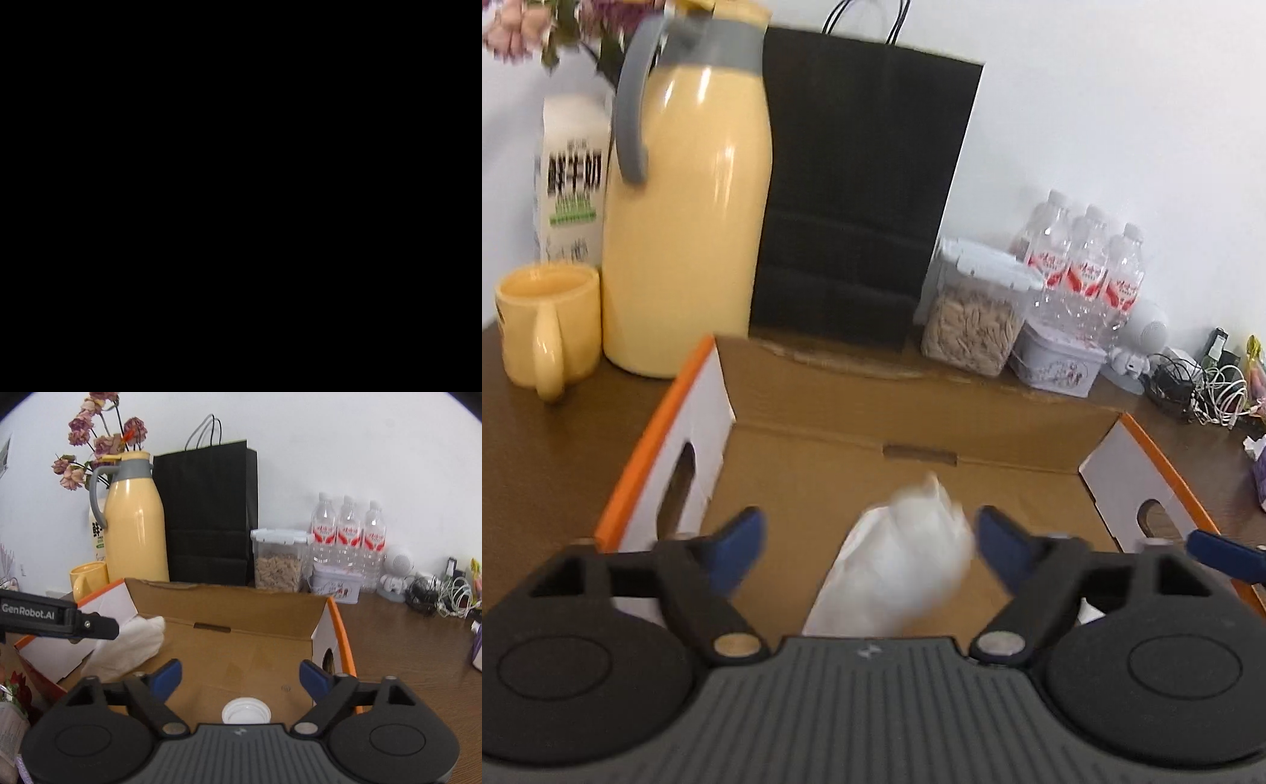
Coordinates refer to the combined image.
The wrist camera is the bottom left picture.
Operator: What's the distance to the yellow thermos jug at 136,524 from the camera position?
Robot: around 14.6 in
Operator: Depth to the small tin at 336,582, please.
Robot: around 16.5 in
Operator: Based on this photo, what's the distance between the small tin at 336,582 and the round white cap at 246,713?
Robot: around 13.1 in
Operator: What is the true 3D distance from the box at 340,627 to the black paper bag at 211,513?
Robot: around 14.7 in
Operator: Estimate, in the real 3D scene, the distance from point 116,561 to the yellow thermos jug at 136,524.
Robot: around 3.3 in
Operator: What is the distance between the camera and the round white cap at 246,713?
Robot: around 7.3 in
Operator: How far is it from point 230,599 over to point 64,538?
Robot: around 37.3 in
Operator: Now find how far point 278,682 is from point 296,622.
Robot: around 3.7 in
